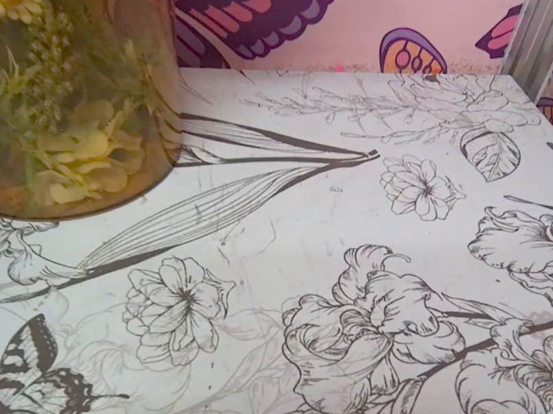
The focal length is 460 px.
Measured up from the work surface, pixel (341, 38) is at 16 mm.
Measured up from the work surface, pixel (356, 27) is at 25 mm.
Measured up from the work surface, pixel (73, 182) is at 25 mm.
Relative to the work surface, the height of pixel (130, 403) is 0 mm.
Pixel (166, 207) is 0 mm above the work surface.
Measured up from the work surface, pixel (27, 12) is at 109 mm.
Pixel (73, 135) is 51 mm above the work surface.
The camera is 190 mm above the work surface.
